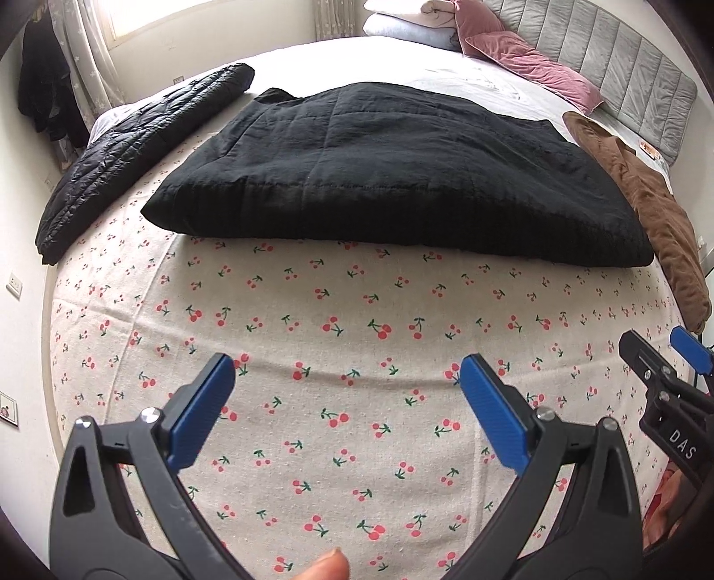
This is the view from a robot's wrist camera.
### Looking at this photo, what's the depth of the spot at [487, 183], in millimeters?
About 208 millimeters from the camera.

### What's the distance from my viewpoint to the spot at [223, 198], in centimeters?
21 centimeters.

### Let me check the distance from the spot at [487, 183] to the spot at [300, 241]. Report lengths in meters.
About 0.18 meters apart.

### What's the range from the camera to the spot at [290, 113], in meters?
Roughly 0.33 meters.

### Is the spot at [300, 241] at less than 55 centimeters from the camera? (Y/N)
Y.

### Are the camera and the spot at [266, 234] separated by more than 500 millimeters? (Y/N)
N.

